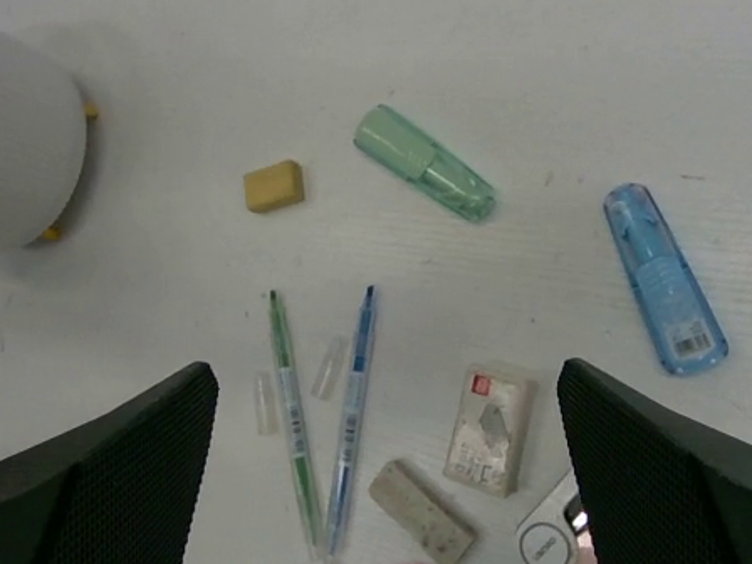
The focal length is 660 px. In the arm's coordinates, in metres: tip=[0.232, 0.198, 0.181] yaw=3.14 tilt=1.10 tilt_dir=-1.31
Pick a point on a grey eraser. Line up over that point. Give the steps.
Grey eraser: at (425, 512)
Spot straight below the gripper: (563, 376)
Offset right in the picture ≈ -0.064 m
Offset up in the picture ≈ -0.063 m
Picture right, in the arm's axes = (cos(yaw), sin(yaw)) = (cos(3.14), sin(3.14)) = (-1.000, 0.002)
Picture up, in the arm's axes = (-sin(yaw), cos(yaw)) = (-0.002, -1.000)
Move = offset right * picture right + offset up * picture up = -0.064 * (-1.000, 0.002) + (-0.063) * (-0.002, -1.000) = (0.064, 0.063) m
New position = tip + move = (0.232, 0.198) + (0.064, 0.063) = (0.296, 0.261) m
Length of the move = sqrt(0.064^2 + 0.063^2) = 0.090 m
Lined up already (within 0.02 m)? 0.090 >= 0.02, so no
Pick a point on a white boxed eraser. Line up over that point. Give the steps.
White boxed eraser: at (490, 430)
Spot straight below the gripper: (563, 376)
Offset right in the picture ≈ -0.029 m
Offset up in the picture ≈ -0.024 m
Picture right, in the arm's axes = (cos(yaw), sin(yaw)) = (cos(3.14), sin(3.14)) = (-1.000, 0.002)
Picture up, in the arm's axes = (-sin(yaw), cos(yaw)) = (-0.002, -1.000)
Move = offset right * picture right + offset up * picture up = -0.029 * (-1.000, 0.002) + (-0.024) * (-0.002, -1.000) = (0.029, 0.024) m
New position = tip + move = (0.232, 0.198) + (0.029, 0.024) = (0.261, 0.222) m
Length of the move = sqrt(0.029^2 + 0.024^2) = 0.038 m
Lined up already (within 0.02 m)? 0.038 >= 0.02, so no
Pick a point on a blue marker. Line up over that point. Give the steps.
Blue marker: at (351, 425)
Spot straight below the gripper: (563, 376)
Offset right in the picture ≈ -0.106 m
Offset up in the picture ≈ -0.023 m
Picture right, in the arm's axes = (cos(yaw), sin(yaw)) = (cos(3.14), sin(3.14)) = (-1.000, 0.002)
Picture up, in the arm's axes = (-sin(yaw), cos(yaw)) = (-0.002, -1.000)
Move = offset right * picture right + offset up * picture up = -0.106 * (-1.000, 0.002) + (-0.023) * (-0.002, -1.000) = (0.106, 0.023) m
New position = tip + move = (0.232, 0.198) + (0.106, 0.023) = (0.338, 0.221) m
Length of the move = sqrt(0.106^2 + 0.023^2) = 0.108 m
Lined up already (within 0.02 m)? 0.108 >= 0.02, so no
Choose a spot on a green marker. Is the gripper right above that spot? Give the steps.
Green marker: at (425, 161)
Spot straight below the gripper: (563, 376)
Offset right in the picture ≈ -0.060 m
Offset up in the picture ≈ 0.107 m
Picture right, in the arm's axes = (cos(yaw), sin(yaw)) = (cos(3.14), sin(3.14)) = (-1.000, 0.002)
Picture up, in the arm's axes = (-sin(yaw), cos(yaw)) = (-0.002, -1.000)
Move = offset right * picture right + offset up * picture up = -0.060 * (-1.000, 0.002) + 0.107 * (-0.002, -1.000) = (0.060, -0.107) m
New position = tip + move = (0.232, 0.198) + (0.060, -0.107) = (0.292, 0.091) m
Length of the move = sqrt(0.060^2 + (-0.107)^2) = 0.123 m
Lined up (within 0.02 m)? 0.123 >= 0.02, so no
